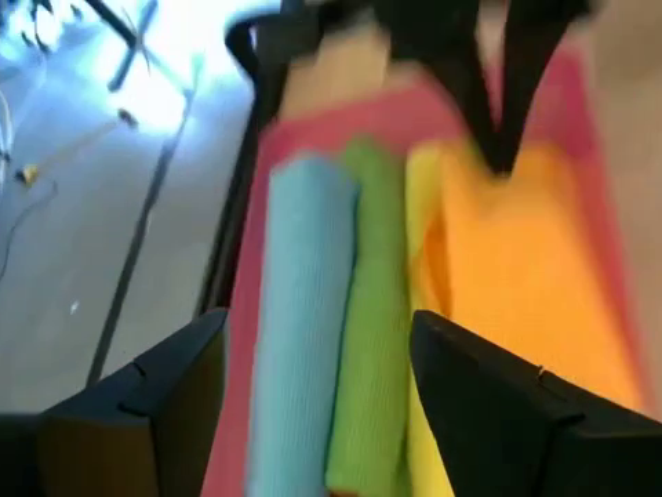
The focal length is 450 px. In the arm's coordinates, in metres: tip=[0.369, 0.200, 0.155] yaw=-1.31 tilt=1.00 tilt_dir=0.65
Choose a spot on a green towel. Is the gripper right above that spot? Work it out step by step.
Green towel: at (367, 441)
Spot straight below the gripper: (464, 430)
Gap right in the image ≈ -0.036 m
Gap up in the image ≈ -0.008 m
Image right, in the arm's axes = (cos(yaw), sin(yaw)) = (cos(-1.31), sin(-1.31)) = (0.258, -0.966)
Image up, in the arm's axes = (-sin(yaw), cos(yaw)) = (0.966, 0.258)
Move = gap right · image right + gap up · image up = -0.036 · (0.258, -0.966) + (-0.008) · (0.966, 0.258) = (-0.017, 0.033) m
Goal = tip + move = (0.369, 0.200) + (-0.017, 0.033) = (0.352, 0.233) m
Distance to move = √((-0.017)² + 0.033²) = 0.037 m
Lined up (within 0.02 m)? 0.037 ≥ 0.02, so no
